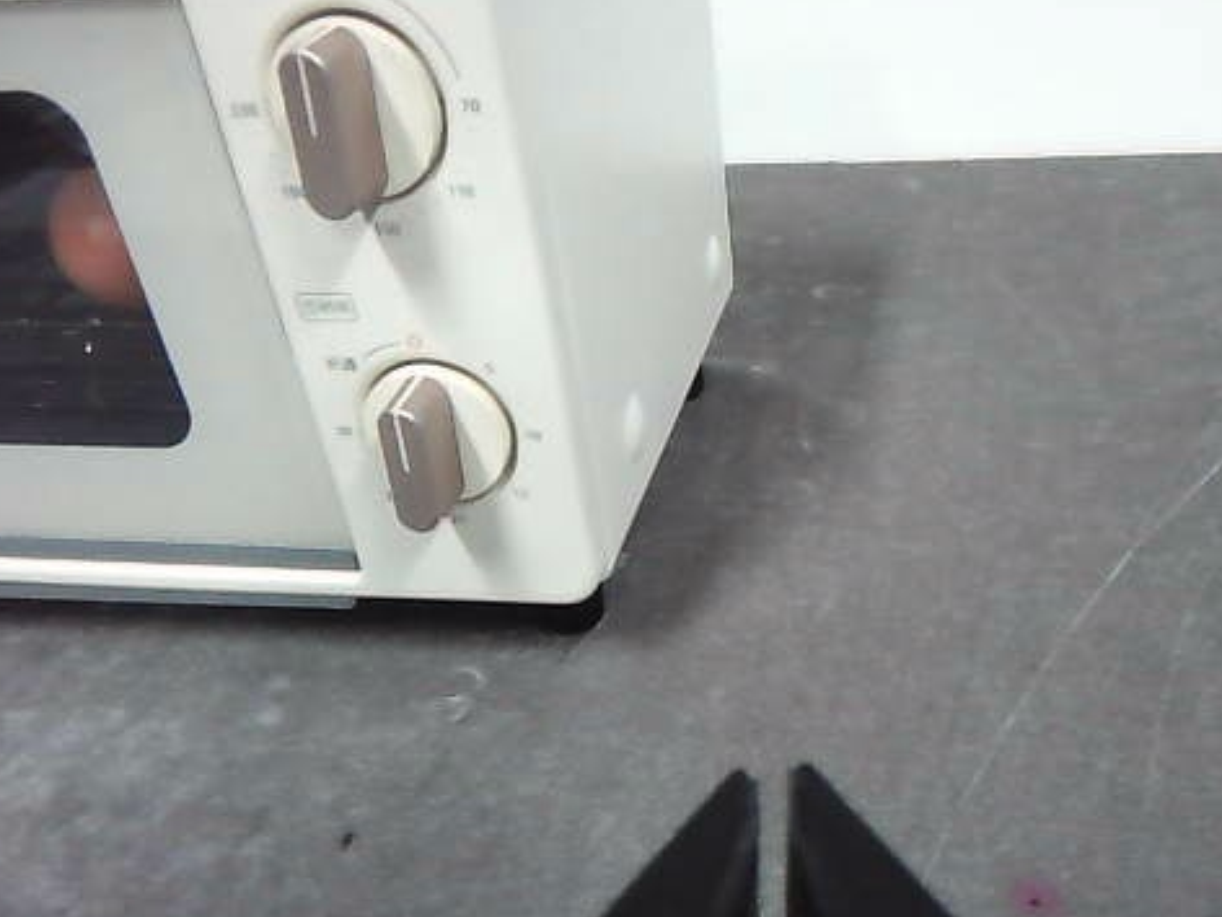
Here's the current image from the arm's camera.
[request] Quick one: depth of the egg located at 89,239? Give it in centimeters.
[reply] 26.3
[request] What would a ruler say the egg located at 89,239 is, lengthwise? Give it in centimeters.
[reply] 2.7
